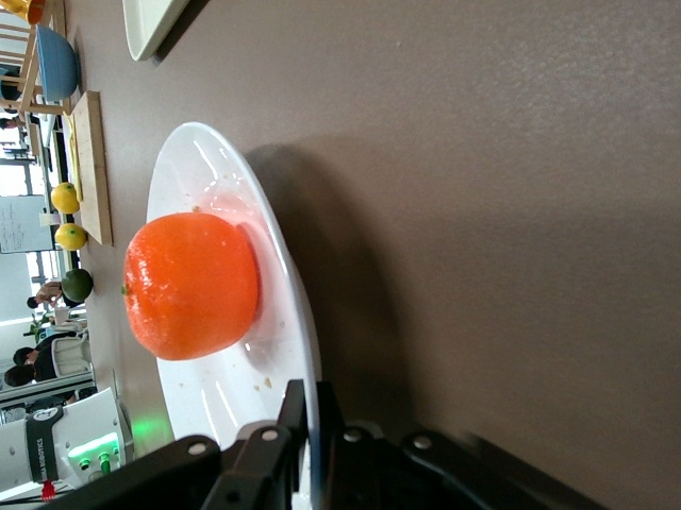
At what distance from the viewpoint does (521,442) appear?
108mm

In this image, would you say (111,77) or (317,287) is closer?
(317,287)

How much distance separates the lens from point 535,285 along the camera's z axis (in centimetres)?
10.1

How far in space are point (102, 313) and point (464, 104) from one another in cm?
105.2

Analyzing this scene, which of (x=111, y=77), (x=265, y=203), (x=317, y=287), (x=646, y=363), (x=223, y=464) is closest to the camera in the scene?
(x=646, y=363)

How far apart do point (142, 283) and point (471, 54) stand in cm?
16.5

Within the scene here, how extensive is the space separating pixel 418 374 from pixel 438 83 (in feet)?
0.299

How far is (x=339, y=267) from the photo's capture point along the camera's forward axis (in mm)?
165

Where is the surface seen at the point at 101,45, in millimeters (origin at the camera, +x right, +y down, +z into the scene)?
(-333, -292, 563)

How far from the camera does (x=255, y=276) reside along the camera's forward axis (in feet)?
0.690

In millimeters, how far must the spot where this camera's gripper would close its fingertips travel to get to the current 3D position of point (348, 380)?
16

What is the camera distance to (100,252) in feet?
2.753

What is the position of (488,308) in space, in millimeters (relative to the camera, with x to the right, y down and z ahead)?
(40, 14, 112)

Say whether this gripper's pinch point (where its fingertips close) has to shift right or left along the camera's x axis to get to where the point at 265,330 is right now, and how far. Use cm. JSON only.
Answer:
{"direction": "left", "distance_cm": 3.0}

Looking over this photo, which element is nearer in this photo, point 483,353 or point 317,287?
point 483,353

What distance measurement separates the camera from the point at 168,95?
331 millimetres

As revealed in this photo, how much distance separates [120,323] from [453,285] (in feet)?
2.420

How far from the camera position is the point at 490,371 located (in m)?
0.114

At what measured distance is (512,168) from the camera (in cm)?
10.3

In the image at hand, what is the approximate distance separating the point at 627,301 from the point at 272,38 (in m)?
0.178

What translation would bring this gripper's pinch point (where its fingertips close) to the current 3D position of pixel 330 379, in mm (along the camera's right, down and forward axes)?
(5, -6, 16)

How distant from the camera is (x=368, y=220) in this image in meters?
0.149

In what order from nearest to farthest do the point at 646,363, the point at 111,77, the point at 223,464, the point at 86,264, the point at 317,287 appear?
the point at 646,363
the point at 223,464
the point at 317,287
the point at 111,77
the point at 86,264

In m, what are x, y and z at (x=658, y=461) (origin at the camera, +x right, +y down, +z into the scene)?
(0.065, 0.042, 0.084)

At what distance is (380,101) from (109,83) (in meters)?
0.556

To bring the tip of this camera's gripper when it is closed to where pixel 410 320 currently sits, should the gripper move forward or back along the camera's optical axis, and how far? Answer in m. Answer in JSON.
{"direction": "back", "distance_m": 0.027}

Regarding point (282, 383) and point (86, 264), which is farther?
point (86, 264)
